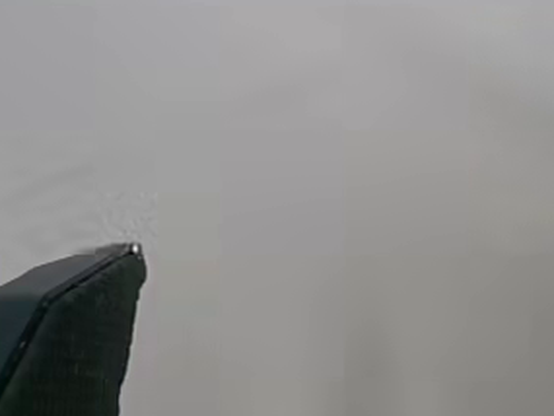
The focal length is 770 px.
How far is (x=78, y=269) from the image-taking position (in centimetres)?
8.9

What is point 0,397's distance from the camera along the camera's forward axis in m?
0.07

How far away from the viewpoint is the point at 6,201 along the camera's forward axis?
0.30 m

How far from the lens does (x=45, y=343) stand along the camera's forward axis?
0.239 ft

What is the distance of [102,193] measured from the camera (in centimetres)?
29.7

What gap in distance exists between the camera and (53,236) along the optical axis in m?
0.28

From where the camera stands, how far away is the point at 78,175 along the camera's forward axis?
0.31 metres

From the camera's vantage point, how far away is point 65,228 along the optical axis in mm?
279
